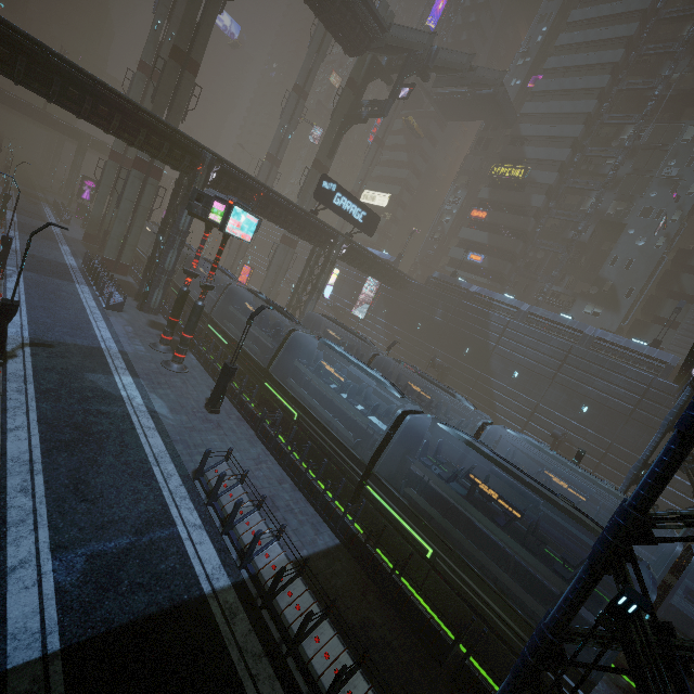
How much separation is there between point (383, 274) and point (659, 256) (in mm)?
30037

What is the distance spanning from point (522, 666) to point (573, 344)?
30054 mm

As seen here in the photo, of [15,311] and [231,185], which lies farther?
[231,185]

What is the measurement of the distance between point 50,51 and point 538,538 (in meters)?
29.8

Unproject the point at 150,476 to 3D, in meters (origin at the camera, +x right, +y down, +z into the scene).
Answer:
(-6.31, 4.16, 11.13)

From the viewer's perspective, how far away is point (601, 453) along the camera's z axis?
28.2 metres

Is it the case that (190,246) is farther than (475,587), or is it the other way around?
(190,246)

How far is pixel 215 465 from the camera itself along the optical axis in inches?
476

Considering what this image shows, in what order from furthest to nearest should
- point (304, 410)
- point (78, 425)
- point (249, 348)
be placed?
1. point (249, 348)
2. point (304, 410)
3. point (78, 425)

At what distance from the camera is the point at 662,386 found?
87.0ft

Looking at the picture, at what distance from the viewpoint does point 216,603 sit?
8.37 m

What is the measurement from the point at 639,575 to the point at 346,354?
12444 millimetres

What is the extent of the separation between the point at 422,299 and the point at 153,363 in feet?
101

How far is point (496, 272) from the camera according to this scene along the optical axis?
152 feet

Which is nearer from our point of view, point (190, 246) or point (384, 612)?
point (384, 612)

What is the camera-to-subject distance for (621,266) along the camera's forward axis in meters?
39.8

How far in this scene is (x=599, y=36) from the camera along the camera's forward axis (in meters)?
42.9

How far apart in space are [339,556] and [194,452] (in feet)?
21.4

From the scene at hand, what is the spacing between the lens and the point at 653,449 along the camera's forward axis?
53.6 ft

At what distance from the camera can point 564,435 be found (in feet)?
94.1

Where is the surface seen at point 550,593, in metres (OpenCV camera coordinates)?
(6.68, 8.10, 11.40)

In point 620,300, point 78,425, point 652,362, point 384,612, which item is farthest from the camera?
point 620,300

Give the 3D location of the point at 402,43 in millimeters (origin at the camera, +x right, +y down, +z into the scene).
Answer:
(5432, -29479, 33750)
